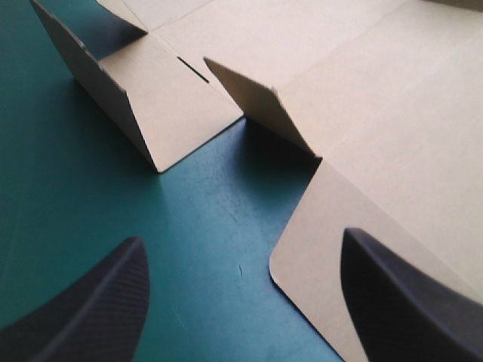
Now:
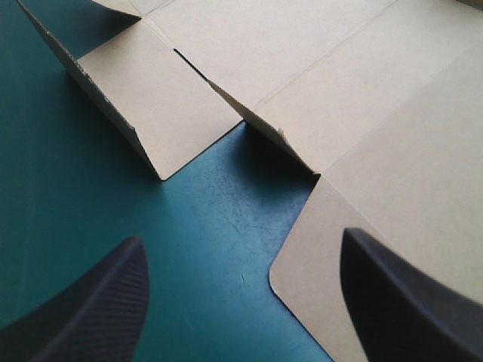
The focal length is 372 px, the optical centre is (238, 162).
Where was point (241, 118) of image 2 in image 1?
[242, 112]
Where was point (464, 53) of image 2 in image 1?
[467, 48]
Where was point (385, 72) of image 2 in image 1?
[387, 68]
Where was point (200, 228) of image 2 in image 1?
[196, 218]
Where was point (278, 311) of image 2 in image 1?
[279, 303]
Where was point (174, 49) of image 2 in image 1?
[178, 57]
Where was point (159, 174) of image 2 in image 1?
[157, 167]
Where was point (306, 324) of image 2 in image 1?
[311, 317]
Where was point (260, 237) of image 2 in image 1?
[260, 226]
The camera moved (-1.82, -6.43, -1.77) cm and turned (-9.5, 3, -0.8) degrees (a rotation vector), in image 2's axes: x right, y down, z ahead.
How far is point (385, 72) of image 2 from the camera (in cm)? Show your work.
Same point in image 1: (387, 68)
Lens distortion: small
Without the rotation = (387, 68) rotated by (9.5, -3, 0.8) degrees = (374, 4)
Parallax in y = 4 - 72 = -68 px
Pixels from centre = 4 - 162 = -158 px
Depth = (focal length * move down - pixels from centre * move ahead) / parallax = (372 * (-6.43) - (-158) * (-1.77)) / (-68) = (-2391.96 - 279.66) / (-68) = -2671.62 / (-68) = 39.3 cm
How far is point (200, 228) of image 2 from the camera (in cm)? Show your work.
Same point in image 1: (196, 218)
Lens distortion: small
Without the rotation = (196, 218) rotated by (9.5, -3, 0.8) degrees = (176, 155)
Parallax in y = 155 - 228 = -73 px
Pixels from centre = 155 - 162 = -7 px
Depth = (focal length * move down - pixels from centre * move ahead) / parallax = (372 * (-6.43) - (-7) * (-1.77)) / (-73) = (-2391.96 - 12.39) / (-73) = -2404.35 / (-73) = 32.9 cm
